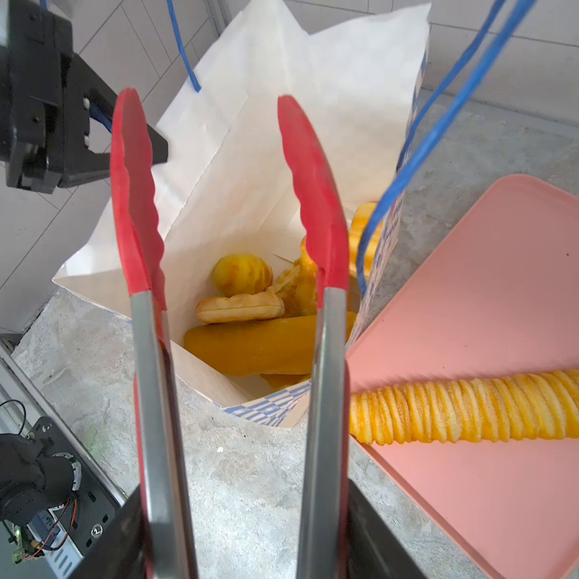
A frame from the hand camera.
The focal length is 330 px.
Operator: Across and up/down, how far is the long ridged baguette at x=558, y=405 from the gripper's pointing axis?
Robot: 303 millimetres to the right, 132 millimetres down
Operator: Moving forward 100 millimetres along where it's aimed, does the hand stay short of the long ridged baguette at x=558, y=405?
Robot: yes
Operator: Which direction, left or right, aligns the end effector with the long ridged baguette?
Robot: right
